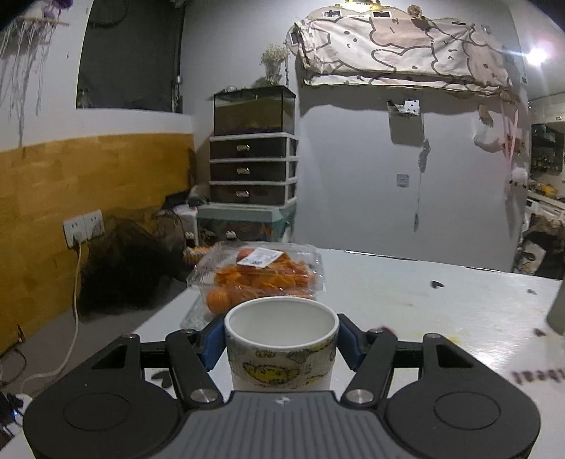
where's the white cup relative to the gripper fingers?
between the two fingers

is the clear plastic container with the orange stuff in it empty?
No, it has orange items inside.

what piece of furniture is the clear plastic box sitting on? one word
Table

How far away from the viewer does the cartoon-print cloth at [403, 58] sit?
772mm.

